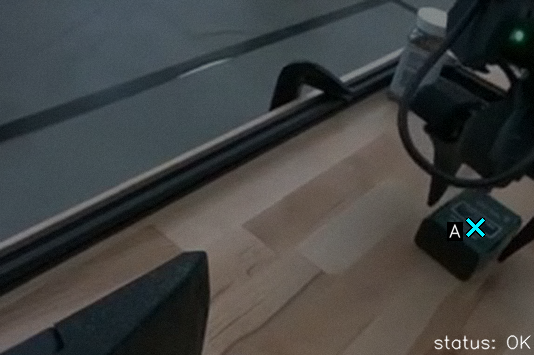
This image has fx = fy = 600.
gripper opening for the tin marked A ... 2.4 inches
